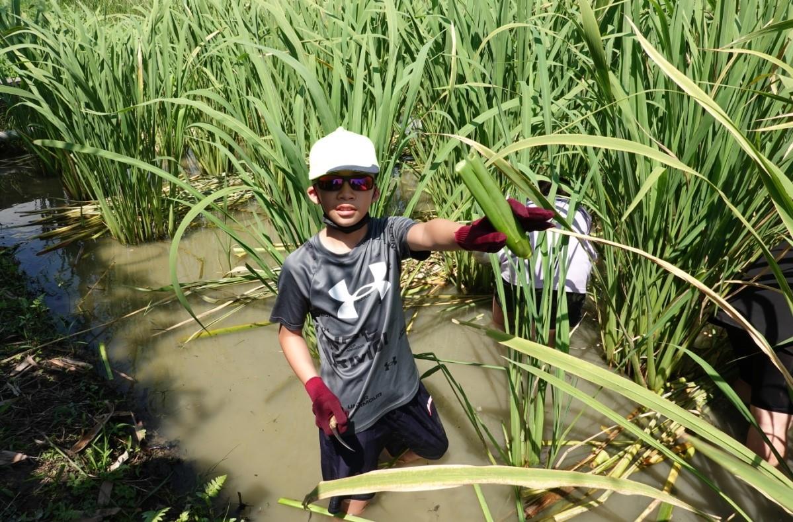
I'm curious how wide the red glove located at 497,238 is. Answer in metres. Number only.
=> 0.09
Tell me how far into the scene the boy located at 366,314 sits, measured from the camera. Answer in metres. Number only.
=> 1.87
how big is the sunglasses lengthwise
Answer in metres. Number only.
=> 0.14
